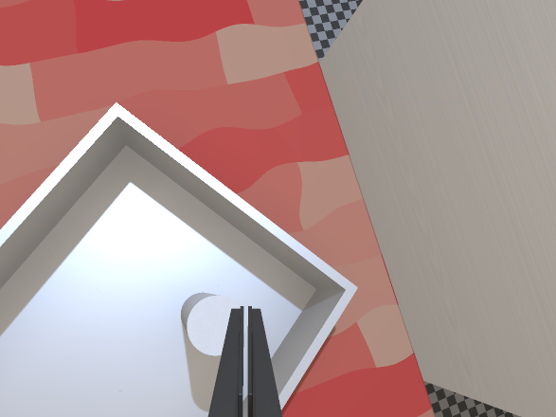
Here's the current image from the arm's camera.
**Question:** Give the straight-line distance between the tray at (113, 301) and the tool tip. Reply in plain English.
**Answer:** Measured from the fingertips, the tray at (113, 301) is 16.2 cm away.

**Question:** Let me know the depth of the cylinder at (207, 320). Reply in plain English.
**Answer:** The range from the camera to the cylinder at (207, 320) is 17.5 cm.

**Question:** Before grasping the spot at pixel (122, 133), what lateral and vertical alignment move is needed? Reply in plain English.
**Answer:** Lining the jaws up with the spot at pixel (122, 133) requires a translation of 7.1 cm to the left and 1.1 cm up.

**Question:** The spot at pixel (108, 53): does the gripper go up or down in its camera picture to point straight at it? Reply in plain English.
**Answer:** Going by the hand-eye camera, the hand must shift toward the spot at pixel (108, 53) up.

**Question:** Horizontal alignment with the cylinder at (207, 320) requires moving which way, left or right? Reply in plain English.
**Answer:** The lateral correction needed for the cylinder at (207, 320) is to the left.

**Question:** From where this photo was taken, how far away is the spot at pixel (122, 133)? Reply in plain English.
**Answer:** From where the picture was taken, the spot at pixel (122, 133) is about 23.3 cm away.

